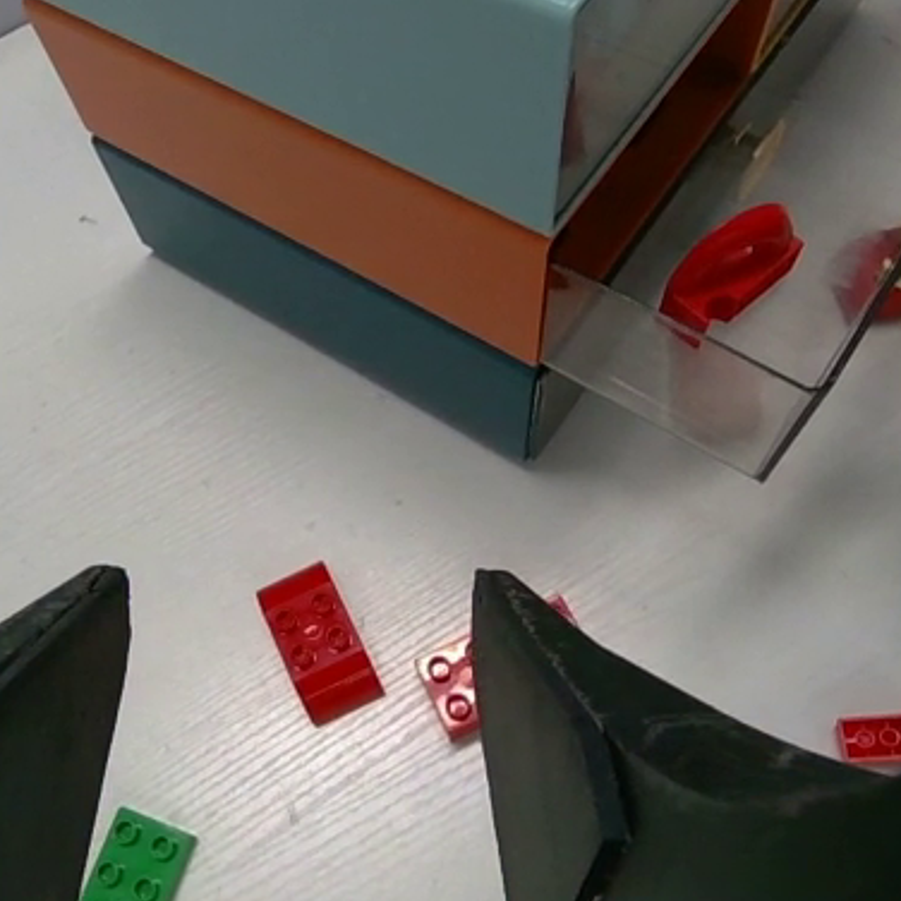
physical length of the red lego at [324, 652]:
2 in
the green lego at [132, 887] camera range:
14 in
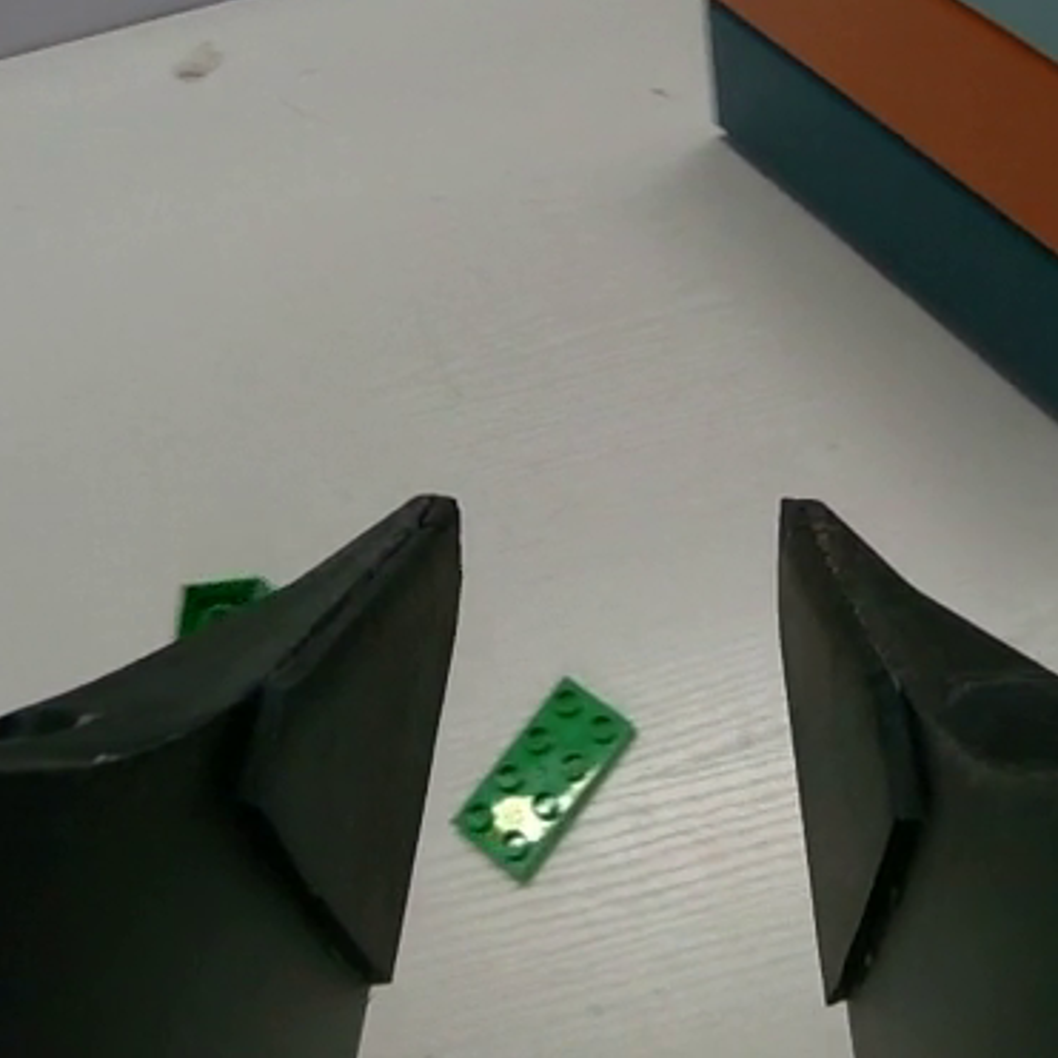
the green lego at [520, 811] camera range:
15 in
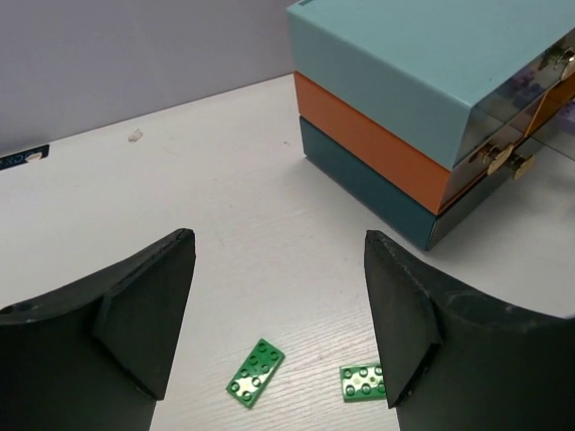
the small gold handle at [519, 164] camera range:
19 in
